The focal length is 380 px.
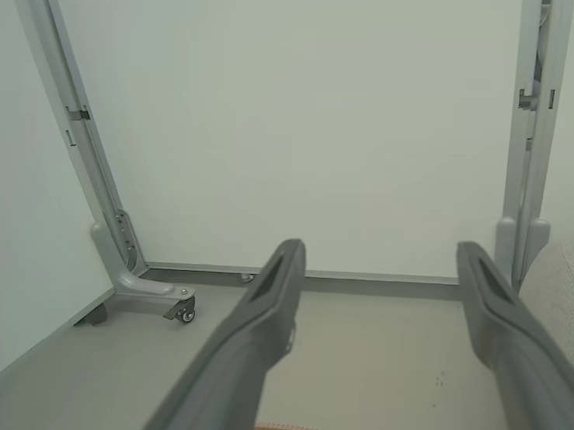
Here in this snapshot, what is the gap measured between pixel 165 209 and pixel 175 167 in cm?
13.1

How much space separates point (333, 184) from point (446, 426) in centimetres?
52.4

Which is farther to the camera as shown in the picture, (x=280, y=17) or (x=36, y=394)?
(x=36, y=394)

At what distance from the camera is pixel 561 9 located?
22.45 inches

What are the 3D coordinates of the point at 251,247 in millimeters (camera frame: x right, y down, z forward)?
(-88, 84, 1013)

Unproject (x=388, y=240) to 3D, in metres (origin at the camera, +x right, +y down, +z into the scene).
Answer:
(0.234, 0.060, 0.861)

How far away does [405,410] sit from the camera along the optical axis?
638 mm

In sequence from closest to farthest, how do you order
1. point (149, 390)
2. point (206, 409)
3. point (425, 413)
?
point (206, 409)
point (425, 413)
point (149, 390)

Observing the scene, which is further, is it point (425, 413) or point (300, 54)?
point (300, 54)

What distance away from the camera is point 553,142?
0.65 meters

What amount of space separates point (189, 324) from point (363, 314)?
0.42m

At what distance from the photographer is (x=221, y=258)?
1.06 metres

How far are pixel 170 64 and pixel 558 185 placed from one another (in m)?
0.85

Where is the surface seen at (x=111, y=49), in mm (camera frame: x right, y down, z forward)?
(-377, -363, 920)

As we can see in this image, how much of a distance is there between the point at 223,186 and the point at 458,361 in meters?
0.66

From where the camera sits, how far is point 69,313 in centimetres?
93.9

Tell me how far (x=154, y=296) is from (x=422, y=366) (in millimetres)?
659

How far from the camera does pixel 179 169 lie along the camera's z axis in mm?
990

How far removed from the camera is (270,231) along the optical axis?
3.184 ft

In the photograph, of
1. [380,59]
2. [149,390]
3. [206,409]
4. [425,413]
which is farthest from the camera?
[149,390]

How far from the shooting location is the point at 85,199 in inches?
38.02

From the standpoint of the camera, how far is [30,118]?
33.34 inches

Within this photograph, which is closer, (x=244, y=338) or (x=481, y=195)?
(x=244, y=338)
